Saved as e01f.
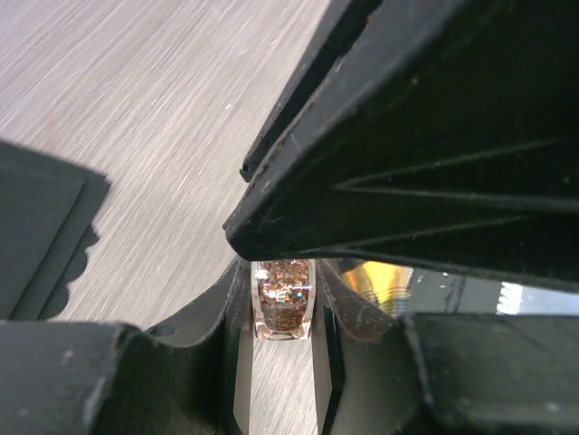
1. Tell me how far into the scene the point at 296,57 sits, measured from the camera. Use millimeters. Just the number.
498
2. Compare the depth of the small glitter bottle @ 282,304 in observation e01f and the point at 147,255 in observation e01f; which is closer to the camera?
small glitter bottle @ 282,304 in observation e01f
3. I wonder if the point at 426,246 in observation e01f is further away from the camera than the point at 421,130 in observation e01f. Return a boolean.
True
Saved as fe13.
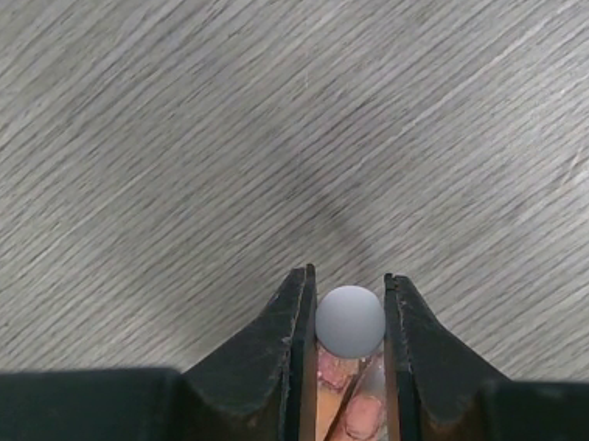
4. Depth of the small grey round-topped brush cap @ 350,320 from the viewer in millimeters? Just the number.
126
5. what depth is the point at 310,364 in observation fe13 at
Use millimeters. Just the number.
93
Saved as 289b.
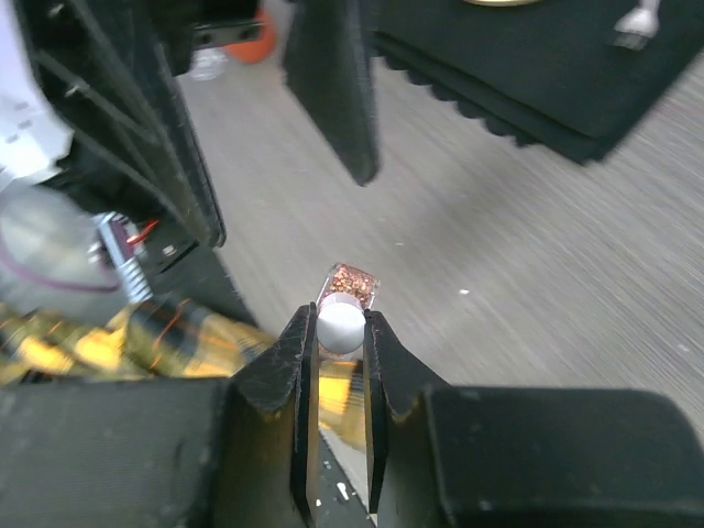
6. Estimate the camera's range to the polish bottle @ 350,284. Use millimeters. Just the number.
158
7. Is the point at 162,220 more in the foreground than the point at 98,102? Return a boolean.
False
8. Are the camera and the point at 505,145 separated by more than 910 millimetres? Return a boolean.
False
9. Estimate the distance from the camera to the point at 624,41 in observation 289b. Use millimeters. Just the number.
401
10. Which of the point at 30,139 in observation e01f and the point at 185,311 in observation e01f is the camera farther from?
point at 30,139 in observation e01f
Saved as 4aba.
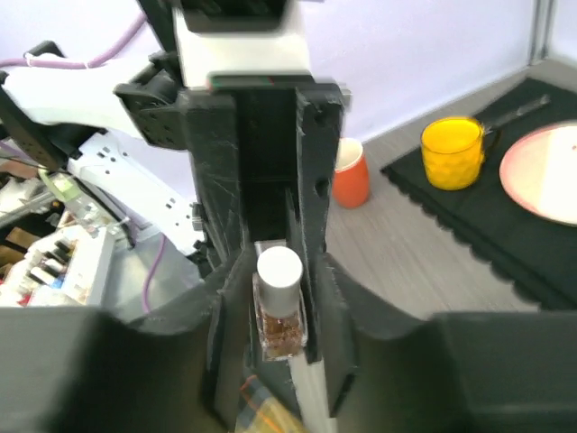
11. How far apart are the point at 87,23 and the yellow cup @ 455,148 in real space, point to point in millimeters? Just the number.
638
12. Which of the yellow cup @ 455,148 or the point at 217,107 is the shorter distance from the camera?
point at 217,107
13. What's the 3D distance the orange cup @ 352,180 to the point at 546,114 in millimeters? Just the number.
368
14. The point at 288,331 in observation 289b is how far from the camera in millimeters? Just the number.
113
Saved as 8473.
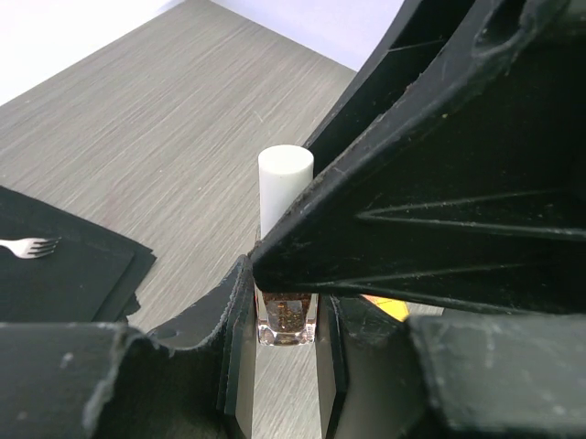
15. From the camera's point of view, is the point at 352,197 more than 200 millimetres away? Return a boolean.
False
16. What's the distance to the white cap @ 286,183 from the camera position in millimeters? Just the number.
95
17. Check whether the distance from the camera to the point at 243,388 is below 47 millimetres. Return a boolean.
False
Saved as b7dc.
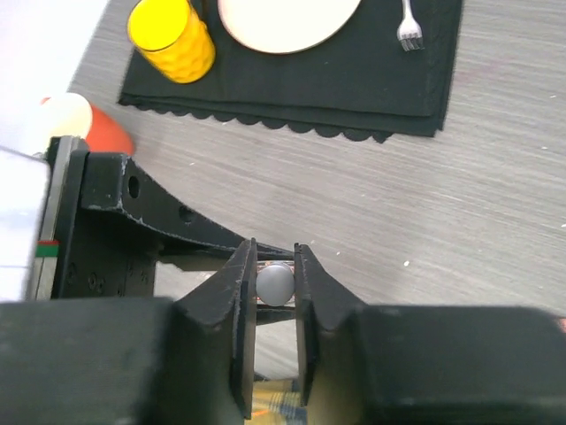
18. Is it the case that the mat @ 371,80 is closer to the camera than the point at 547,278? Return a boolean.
False
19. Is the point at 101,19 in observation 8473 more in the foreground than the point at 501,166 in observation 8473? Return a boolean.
False
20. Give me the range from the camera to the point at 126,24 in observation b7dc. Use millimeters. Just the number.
559
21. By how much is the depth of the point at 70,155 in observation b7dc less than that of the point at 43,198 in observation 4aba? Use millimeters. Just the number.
1032
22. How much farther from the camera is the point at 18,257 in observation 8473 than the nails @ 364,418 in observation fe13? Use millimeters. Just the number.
241
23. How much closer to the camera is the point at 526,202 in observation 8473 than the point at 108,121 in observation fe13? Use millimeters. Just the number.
104
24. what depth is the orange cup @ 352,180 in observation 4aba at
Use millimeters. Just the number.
588
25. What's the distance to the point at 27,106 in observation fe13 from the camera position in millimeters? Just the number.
179
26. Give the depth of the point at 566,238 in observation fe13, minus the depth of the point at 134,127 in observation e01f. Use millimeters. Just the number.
-259
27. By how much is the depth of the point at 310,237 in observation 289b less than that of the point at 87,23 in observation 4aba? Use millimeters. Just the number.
111
